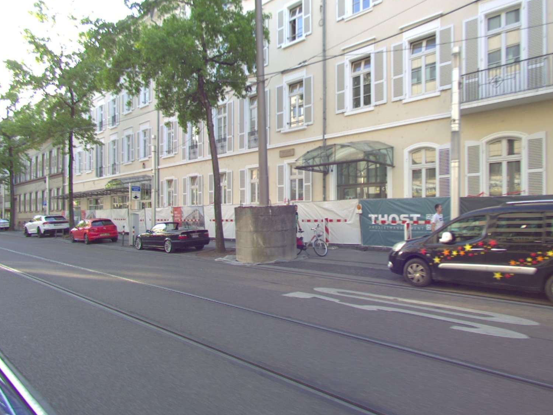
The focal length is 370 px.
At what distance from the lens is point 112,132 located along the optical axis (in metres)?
32.7

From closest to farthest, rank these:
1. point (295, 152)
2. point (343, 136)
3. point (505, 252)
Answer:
point (505, 252)
point (343, 136)
point (295, 152)

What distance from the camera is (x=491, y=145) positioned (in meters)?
12.0

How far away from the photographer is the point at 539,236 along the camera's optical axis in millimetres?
6327

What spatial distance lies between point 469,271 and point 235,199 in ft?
50.0

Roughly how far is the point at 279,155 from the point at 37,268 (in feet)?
36.5

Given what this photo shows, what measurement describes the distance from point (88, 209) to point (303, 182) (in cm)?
2772

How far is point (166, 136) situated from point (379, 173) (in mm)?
17184

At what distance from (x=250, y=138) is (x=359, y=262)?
1088cm

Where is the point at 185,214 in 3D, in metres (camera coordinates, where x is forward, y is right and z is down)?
(22.87, -5.56, 0.45)

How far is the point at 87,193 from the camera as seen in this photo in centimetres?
3339

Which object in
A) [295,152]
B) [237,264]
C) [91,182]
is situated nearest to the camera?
[237,264]

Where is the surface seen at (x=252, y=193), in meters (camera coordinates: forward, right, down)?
(20.34, -1.30, -0.78)

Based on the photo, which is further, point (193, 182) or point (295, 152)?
point (193, 182)

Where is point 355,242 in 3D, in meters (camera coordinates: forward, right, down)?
(14.52, 3.15, 1.36)

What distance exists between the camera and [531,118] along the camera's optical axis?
1101cm

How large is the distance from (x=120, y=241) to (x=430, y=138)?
65.0 ft

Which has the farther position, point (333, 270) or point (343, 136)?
point (343, 136)

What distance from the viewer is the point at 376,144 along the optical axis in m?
14.7

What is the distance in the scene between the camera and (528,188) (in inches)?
433

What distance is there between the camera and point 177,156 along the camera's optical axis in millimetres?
25300

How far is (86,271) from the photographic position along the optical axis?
10.5 m

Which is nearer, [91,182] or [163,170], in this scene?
[163,170]
